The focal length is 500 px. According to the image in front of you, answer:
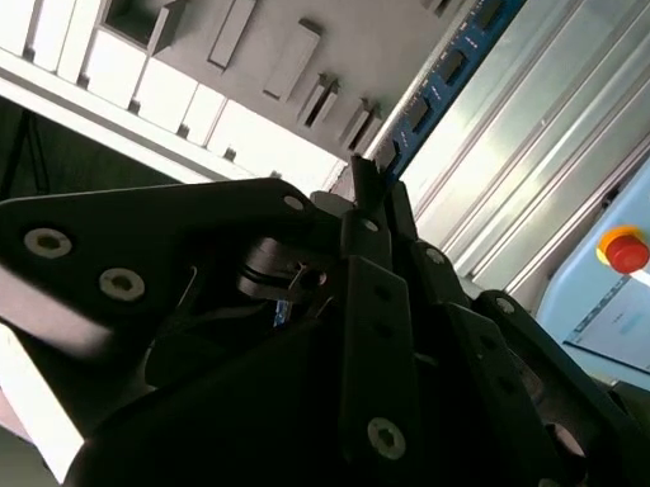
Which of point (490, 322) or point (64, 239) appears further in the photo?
point (490, 322)

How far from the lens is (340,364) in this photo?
0.247 feet

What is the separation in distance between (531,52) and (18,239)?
1.183ft

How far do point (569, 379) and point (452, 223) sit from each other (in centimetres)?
33.1

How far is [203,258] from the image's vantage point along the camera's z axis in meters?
0.097

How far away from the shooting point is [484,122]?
1.234ft

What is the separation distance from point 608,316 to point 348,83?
0.989ft

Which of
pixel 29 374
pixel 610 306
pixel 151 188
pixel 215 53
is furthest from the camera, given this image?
pixel 610 306

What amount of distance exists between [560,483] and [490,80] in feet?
1.108

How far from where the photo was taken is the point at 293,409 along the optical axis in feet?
0.234

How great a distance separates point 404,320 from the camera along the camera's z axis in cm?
9.0

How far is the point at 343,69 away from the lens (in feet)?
1.159

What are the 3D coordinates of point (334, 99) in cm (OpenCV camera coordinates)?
(0.7, -9.9, 34.4)

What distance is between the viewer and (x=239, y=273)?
108 millimetres

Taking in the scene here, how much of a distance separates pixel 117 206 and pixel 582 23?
359 millimetres

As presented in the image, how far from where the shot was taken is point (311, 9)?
332 millimetres

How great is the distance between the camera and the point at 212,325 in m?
0.101

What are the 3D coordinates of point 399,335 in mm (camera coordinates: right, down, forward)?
(13, 16, 86)

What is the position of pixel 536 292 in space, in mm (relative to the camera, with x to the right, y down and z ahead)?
(195, 45, 460)

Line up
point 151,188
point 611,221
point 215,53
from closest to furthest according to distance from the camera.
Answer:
point 151,188
point 215,53
point 611,221

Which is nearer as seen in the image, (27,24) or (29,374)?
(29,374)

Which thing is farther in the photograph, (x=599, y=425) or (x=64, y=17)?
(x=64, y=17)

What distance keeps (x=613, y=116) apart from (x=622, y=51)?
48mm
